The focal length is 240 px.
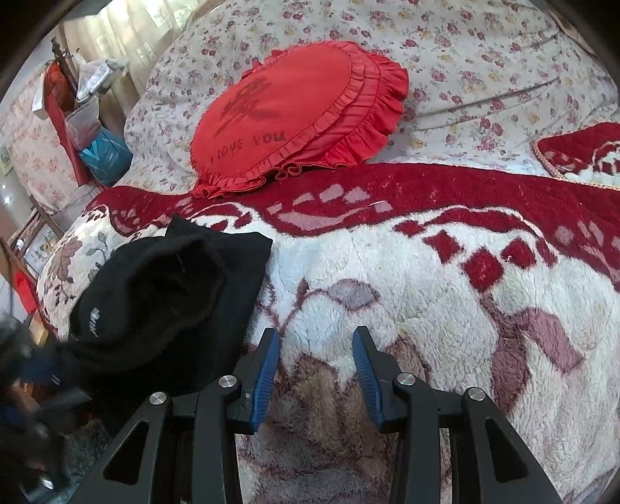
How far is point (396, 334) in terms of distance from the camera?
0.113m

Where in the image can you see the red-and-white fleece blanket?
[426,271]

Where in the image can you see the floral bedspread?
[484,58]

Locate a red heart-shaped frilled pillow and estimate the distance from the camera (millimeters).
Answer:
(298, 113), 266 millimeters

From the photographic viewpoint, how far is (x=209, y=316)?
14.0cm

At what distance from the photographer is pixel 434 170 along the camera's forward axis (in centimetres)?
19.4

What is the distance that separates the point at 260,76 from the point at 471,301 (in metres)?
0.440

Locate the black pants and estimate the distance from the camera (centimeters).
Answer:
(240, 290), 15.4 centimeters

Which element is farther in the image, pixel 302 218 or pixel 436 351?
pixel 302 218

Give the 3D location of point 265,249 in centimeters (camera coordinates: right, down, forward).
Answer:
(-3.5, -1.9, 17.7)

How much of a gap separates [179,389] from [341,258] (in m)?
0.131

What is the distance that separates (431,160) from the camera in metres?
0.271

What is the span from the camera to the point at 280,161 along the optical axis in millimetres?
280

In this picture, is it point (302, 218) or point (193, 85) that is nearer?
point (302, 218)

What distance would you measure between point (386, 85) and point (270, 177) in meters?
0.224

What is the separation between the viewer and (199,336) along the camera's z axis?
0.430 feet

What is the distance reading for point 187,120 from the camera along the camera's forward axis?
19.77 inches

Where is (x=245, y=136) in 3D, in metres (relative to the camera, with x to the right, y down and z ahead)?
(-0.092, -0.194, 0.286)

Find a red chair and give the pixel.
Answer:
(62, 132)

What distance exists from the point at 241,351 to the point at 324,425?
66 mm

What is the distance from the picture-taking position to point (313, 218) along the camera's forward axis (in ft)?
0.635

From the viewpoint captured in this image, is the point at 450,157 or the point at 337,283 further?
the point at 450,157
